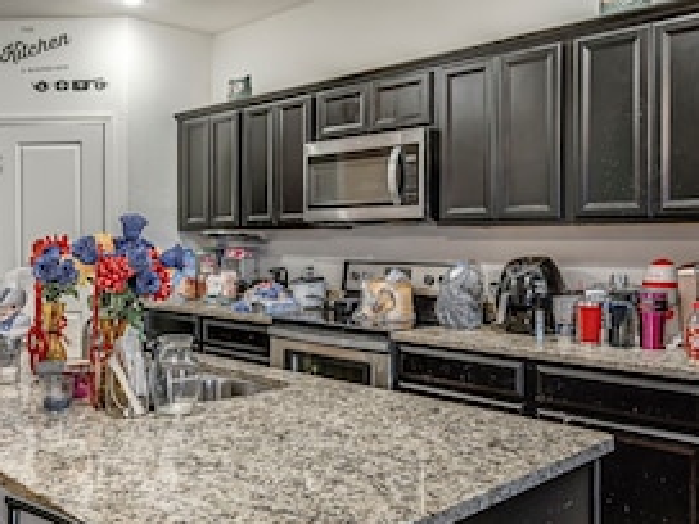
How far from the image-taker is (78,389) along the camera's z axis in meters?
1.95

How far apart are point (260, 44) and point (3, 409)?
3574 mm

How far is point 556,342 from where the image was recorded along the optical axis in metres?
3.08

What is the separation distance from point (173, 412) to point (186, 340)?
24 centimetres

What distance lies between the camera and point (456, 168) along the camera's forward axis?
11.6 ft

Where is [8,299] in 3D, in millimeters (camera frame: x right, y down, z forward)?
(-1042, 114, 2254)

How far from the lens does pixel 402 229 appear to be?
4.12 m

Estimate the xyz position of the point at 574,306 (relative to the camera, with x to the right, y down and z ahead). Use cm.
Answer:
(87, 17, 329)

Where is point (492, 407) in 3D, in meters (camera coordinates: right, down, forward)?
(0.50, 0.53, 2.98)

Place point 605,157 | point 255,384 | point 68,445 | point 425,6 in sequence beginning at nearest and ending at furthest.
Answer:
1. point 68,445
2. point 255,384
3. point 605,157
4. point 425,6

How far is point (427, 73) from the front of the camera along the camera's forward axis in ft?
11.8

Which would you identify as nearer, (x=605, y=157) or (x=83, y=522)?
(x=83, y=522)

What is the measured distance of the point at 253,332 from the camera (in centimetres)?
397

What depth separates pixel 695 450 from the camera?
250 centimetres

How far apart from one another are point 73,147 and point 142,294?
312 centimetres

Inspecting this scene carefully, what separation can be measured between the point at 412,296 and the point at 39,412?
2.31 metres

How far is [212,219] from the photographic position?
474cm

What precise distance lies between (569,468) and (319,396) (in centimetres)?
68

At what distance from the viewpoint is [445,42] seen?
392 centimetres

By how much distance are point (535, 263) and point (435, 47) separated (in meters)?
1.23

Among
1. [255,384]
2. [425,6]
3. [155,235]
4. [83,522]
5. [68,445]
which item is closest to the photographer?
[83,522]

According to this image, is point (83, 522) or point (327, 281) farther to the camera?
point (327, 281)
